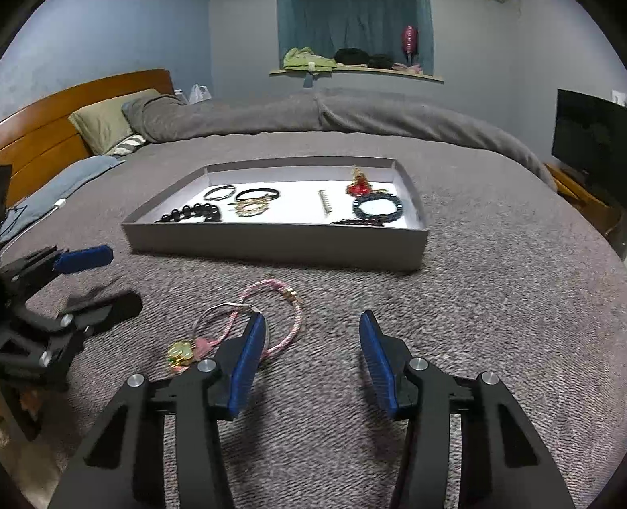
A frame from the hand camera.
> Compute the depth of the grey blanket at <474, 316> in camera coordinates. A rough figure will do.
The depth is 137 mm.
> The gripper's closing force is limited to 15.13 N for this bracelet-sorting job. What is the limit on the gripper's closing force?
The closing force is limited to 15.13 N.
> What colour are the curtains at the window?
The curtains are teal blue.
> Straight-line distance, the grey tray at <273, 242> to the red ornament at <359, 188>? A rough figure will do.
Best guess: 156 mm.
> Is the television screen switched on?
No, it is dark.
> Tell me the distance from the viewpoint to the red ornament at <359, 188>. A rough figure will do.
It's about 289 mm away.
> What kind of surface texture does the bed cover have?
It has a fine, ribbed, woven-looking texture.
